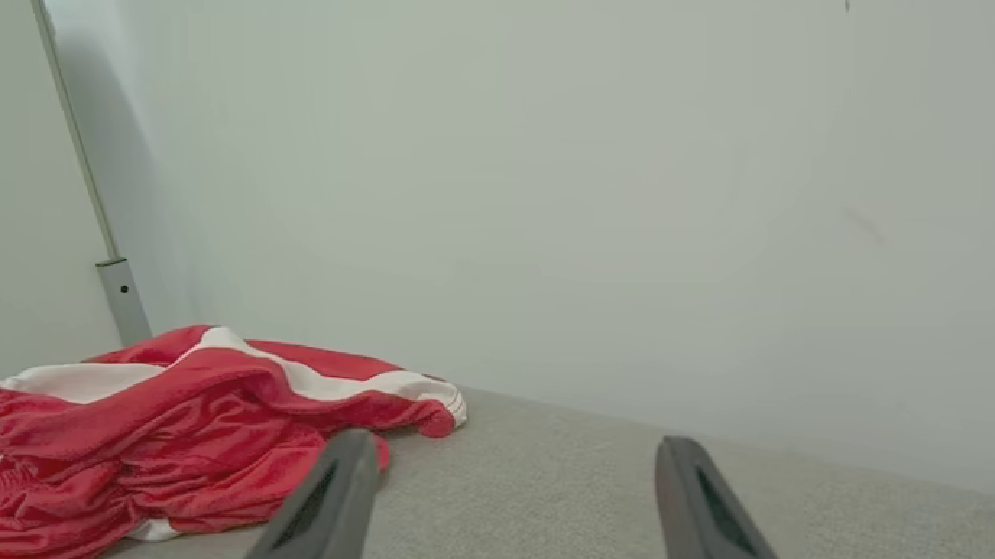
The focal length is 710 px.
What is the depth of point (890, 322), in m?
0.569
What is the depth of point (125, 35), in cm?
103.3
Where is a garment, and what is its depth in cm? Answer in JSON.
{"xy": [151, 442], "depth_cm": 34.7}
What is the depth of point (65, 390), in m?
0.362
